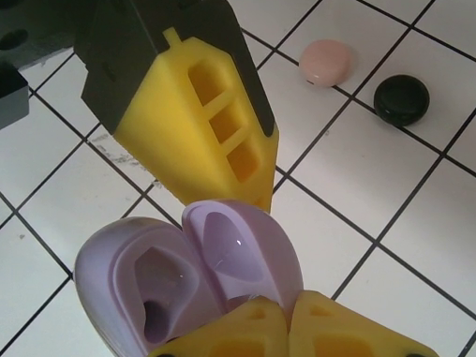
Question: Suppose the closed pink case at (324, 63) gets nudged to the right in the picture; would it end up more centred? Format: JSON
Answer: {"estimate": "no"}

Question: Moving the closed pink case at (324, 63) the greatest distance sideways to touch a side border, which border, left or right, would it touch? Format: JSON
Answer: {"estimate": "left"}

